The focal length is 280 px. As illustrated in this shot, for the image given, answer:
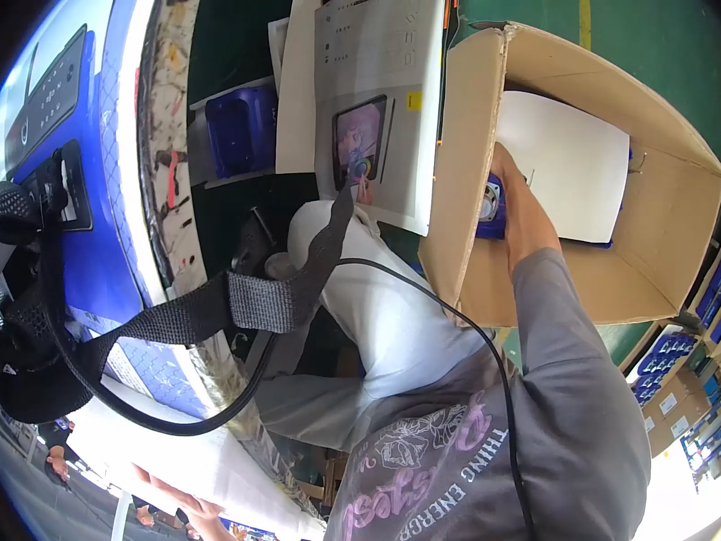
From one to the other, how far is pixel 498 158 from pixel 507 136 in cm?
11.5

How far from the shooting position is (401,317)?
0.360 meters

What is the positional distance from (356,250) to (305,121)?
18.59 inches

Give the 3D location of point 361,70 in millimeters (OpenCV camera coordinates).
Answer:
(-8, -402, 450)

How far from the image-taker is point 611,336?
102.9 cm

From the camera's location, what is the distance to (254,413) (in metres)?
0.140

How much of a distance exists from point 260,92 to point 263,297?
65.1 centimetres

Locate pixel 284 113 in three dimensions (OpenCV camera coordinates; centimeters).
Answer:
(-20.0, -39.6, 60.0)

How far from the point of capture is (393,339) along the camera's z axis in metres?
0.370

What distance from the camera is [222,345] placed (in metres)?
0.110

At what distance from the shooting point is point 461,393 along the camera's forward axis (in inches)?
14.94

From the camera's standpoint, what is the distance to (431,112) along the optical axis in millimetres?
385

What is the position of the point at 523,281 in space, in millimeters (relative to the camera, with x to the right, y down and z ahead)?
(191, 12, 285)

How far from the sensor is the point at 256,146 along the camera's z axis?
0.583 metres

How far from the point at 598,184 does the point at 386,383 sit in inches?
30.29

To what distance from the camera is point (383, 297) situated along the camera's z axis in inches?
13.89

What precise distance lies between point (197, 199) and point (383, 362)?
0.788 metres

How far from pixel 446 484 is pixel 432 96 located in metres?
0.524
